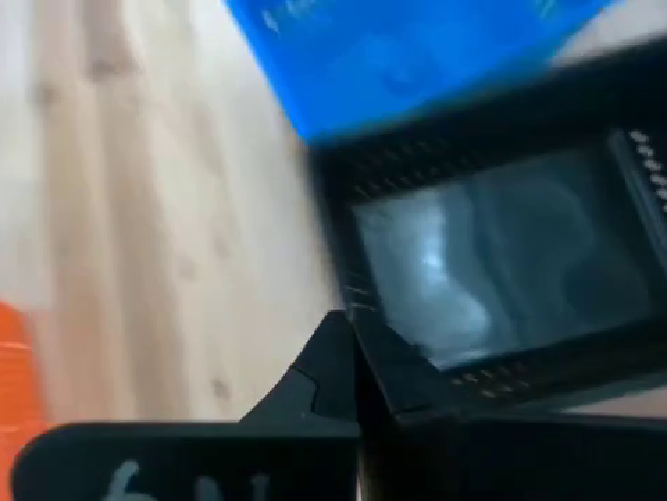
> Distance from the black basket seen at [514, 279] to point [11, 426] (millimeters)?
286 millimeters
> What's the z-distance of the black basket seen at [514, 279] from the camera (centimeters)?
22.8 centimeters
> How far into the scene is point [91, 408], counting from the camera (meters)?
0.269 meters
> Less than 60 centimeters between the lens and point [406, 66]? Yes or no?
Yes
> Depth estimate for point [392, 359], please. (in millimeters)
78 millimeters
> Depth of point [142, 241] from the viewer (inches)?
11.4 inches
